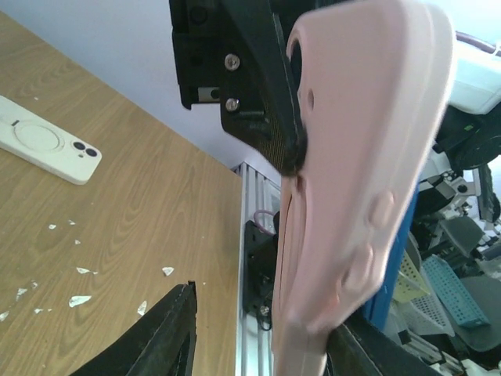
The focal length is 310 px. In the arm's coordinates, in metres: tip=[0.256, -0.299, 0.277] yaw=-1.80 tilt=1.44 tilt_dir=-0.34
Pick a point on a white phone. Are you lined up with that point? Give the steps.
White phone: pixel (28, 136)
Spot straight below the gripper: below the image
Error right in the image ≈ -0.162 m
Error up in the image ≈ 0.295 m
Image right, in the arm's axes = (cos(yaw), sin(yaw)) = (cos(-1.80), sin(-1.80)) = (-0.227, -0.974)
Image up, in the arm's axes = (-sin(yaw), cos(yaw)) = (0.974, -0.227)
Move = error right × image right + error up × image up = -0.162 × (-0.227, -0.974) + 0.295 × (0.974, -0.227) = (0.324, 0.091) m
Target = tip + move = (0.256, -0.299) + (0.324, 0.091) = (0.580, -0.208) m
Distance to move = √(0.324² + 0.091²) = 0.337 m
Lined up (within 0.02 m)? 0.337 ≥ 0.02, so no
